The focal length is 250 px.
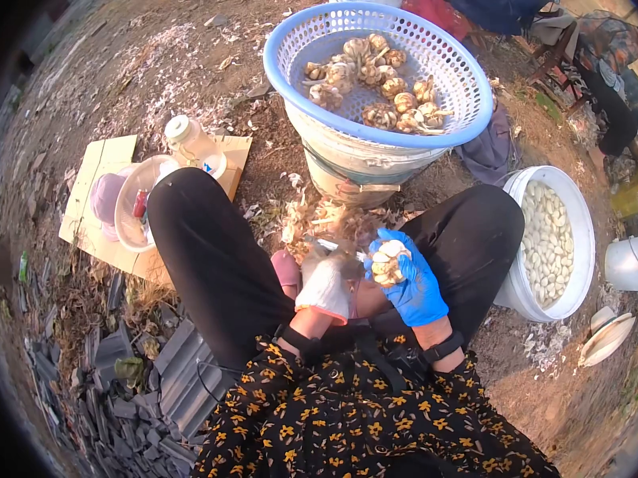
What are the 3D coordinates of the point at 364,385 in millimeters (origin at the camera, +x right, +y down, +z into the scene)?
(55, 193, 275)

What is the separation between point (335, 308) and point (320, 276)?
5.0cm

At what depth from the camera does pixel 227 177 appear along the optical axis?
676 millimetres

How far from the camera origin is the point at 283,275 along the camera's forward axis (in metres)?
0.623

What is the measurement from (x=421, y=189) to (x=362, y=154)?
436 millimetres

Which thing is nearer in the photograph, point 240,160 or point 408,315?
point 408,315

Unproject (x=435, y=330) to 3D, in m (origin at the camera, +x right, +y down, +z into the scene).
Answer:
(0.164, 0.132, 0.303)

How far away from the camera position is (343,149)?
329 millimetres

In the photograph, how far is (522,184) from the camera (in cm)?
31.2

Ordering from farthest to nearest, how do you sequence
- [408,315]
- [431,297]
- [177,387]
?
[177,387] → [408,315] → [431,297]

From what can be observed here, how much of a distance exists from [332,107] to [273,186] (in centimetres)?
39.6

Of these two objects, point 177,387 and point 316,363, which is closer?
point 316,363

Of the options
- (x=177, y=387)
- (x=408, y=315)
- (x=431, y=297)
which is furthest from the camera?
(x=177, y=387)

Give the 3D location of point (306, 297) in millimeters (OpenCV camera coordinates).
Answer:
(-19, 81, 337)

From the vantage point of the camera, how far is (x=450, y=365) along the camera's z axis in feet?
0.956

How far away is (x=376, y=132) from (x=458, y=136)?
4.30 inches

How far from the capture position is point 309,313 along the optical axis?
33.4 cm

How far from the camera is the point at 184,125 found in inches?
17.85

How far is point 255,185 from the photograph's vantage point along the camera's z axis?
0.707 metres

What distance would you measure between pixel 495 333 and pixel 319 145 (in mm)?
787

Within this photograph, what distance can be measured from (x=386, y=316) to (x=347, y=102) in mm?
364

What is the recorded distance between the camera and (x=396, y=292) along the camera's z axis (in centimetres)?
33.7
